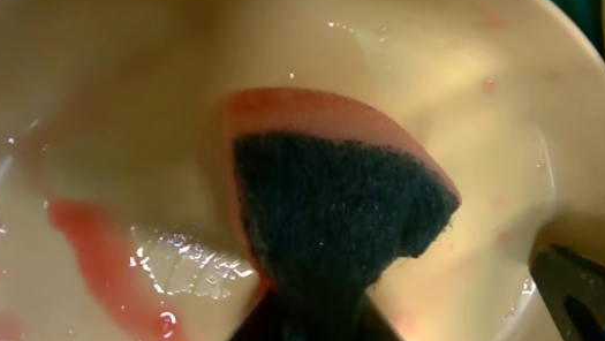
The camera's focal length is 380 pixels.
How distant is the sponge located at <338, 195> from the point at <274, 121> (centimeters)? around 1.9cm
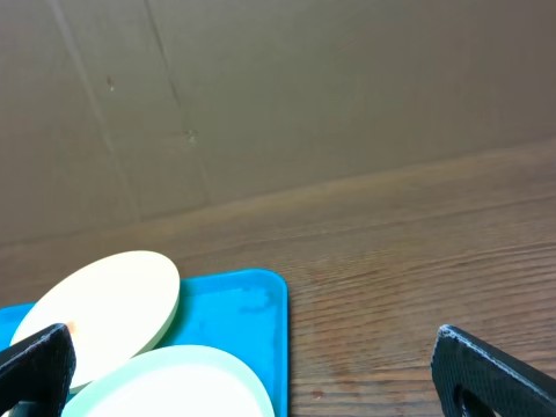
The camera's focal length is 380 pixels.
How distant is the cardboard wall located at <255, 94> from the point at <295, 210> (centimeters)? around 18.8cm
